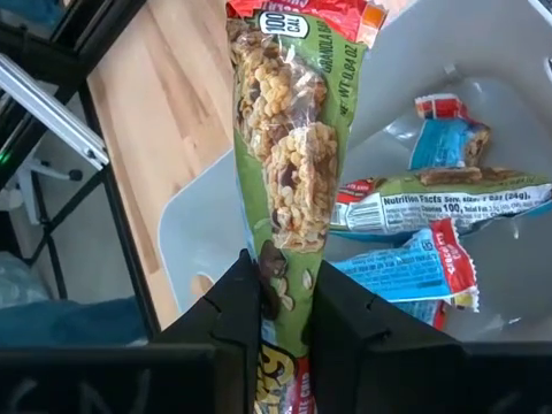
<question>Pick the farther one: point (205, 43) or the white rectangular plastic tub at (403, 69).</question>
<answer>point (205, 43)</answer>
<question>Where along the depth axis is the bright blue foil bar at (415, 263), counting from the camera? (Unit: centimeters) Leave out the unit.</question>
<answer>16.8</answer>
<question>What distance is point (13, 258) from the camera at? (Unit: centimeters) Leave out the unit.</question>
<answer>201.1</answer>
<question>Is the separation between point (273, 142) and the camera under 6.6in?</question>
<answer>Yes.</answer>
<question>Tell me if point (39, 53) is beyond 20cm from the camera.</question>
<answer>Yes.</answer>
